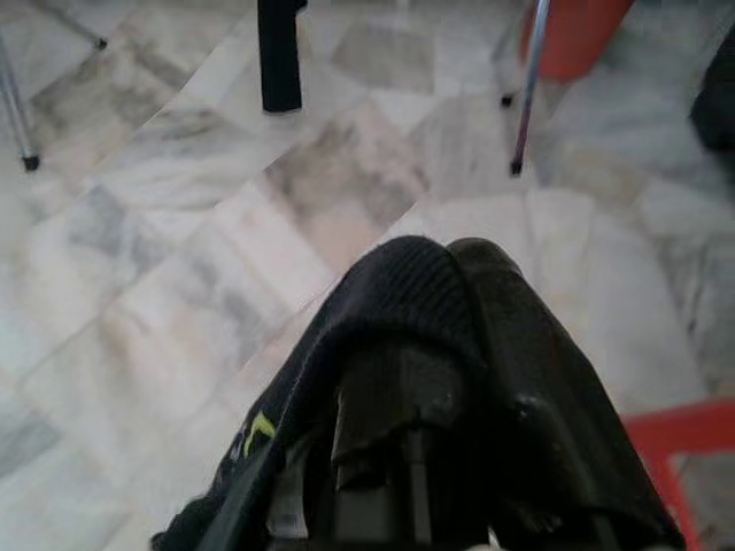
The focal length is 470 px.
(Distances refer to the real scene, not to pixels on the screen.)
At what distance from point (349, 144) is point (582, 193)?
1.671 ft

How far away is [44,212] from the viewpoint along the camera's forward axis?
92.2cm

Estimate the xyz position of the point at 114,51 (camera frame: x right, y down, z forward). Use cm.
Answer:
(-65.4, -56.2, 118.7)

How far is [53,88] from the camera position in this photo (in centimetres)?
110.7

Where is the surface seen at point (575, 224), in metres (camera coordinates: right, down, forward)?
(0.419, -0.090, 0.929)

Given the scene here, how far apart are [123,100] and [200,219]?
423 millimetres

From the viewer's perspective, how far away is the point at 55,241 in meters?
0.890

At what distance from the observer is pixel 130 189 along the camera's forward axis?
3.127 ft

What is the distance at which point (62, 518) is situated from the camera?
0.673 m

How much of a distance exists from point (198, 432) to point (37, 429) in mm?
256

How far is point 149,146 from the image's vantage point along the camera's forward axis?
3.331ft

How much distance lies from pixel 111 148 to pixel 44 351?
46.1cm

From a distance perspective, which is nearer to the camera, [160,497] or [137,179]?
[160,497]

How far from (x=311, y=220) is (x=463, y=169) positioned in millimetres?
347

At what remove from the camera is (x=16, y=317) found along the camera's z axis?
819 millimetres

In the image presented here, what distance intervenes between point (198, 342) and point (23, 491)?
0.320 metres

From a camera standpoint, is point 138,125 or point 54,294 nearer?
point 54,294

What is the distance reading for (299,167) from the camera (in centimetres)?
99.2

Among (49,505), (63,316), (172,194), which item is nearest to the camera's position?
(49,505)

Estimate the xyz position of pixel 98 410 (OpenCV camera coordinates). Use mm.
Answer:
(-438, 230, 746)

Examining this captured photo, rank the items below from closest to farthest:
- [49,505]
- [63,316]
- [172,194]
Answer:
[49,505]
[63,316]
[172,194]

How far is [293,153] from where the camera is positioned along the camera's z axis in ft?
3.321

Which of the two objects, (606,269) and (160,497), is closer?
(160,497)
